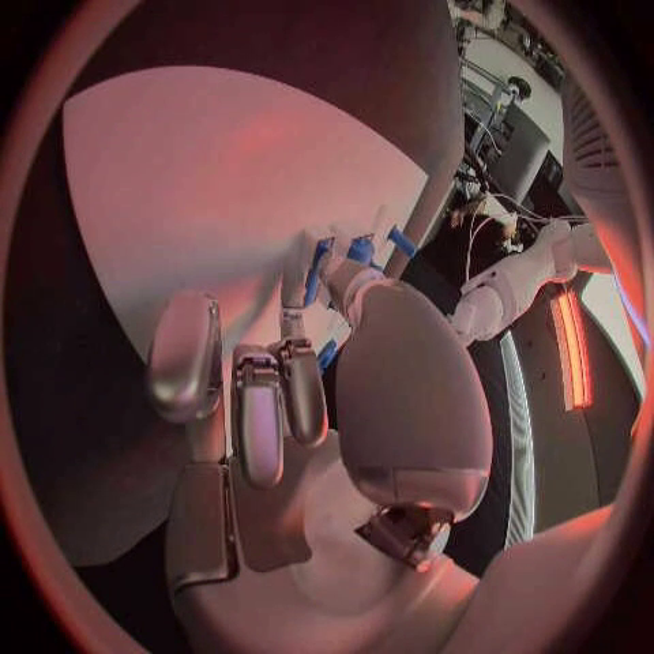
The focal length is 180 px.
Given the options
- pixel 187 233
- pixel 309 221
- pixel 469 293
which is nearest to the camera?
pixel 187 233

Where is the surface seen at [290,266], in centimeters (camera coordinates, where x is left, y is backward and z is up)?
(2.2, -12.9, 3.5)

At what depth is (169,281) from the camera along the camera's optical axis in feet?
0.209

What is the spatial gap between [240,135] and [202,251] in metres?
0.044

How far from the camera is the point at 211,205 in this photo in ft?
0.204

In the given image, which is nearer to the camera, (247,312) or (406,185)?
(247,312)

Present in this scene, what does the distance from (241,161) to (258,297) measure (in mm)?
72

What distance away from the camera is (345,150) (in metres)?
0.098

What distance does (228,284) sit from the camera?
93mm

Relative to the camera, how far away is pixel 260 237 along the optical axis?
9.4 centimetres

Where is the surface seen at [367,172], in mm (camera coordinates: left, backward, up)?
(-37, -128, 101)

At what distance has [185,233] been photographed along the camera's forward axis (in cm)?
6.0

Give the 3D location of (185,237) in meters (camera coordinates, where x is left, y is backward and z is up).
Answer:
(0.057, -0.061, 0.030)

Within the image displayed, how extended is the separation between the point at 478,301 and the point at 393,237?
0.727 ft

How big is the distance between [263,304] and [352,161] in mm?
105

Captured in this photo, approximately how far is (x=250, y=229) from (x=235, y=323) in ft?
0.175

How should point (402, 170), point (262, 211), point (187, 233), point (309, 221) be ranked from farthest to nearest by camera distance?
point (402, 170)
point (309, 221)
point (262, 211)
point (187, 233)

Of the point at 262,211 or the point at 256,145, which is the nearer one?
the point at 256,145

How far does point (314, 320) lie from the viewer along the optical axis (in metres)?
0.221

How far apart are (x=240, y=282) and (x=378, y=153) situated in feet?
0.443

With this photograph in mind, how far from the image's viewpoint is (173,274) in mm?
64

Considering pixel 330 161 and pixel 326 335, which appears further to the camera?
pixel 326 335

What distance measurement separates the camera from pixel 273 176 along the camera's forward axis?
7.6 centimetres
